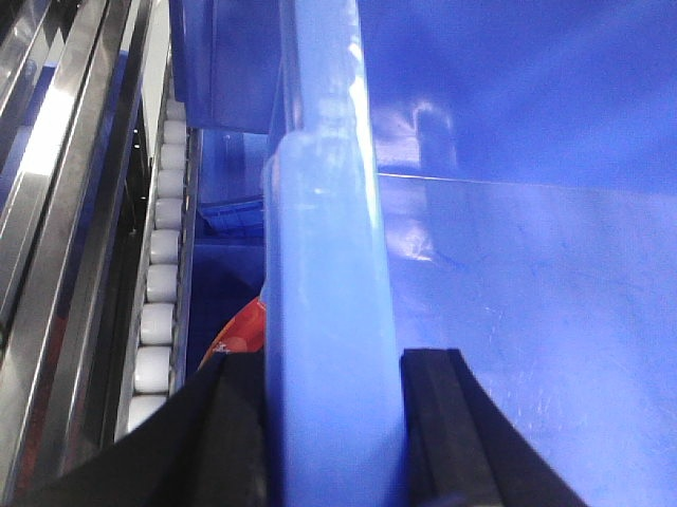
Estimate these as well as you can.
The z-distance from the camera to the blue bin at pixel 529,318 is 30.8 centimeters.
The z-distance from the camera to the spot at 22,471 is 29.2 centimeters.
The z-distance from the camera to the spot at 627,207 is 35.6 centimeters.
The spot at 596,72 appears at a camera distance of 26.3 centimeters.
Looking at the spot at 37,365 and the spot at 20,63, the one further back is the spot at 20,63.
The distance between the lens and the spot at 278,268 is 8.8 centimeters.
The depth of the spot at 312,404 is 8.0 centimeters.
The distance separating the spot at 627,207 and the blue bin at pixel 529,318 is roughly 11.9 centimeters.
